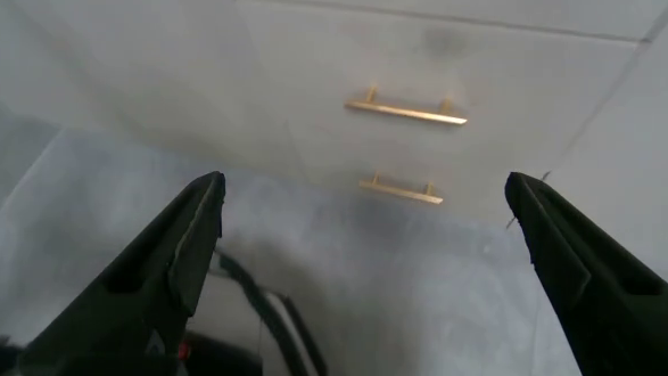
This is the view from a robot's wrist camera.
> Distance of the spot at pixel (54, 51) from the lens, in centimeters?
68.6 cm
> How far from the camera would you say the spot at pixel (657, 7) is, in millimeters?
298 mm
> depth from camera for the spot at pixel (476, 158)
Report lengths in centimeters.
56.2 cm
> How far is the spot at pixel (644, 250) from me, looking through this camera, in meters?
0.645 m
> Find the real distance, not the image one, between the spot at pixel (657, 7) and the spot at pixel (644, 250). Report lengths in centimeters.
52.0 cm
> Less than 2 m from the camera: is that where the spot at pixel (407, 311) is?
Yes
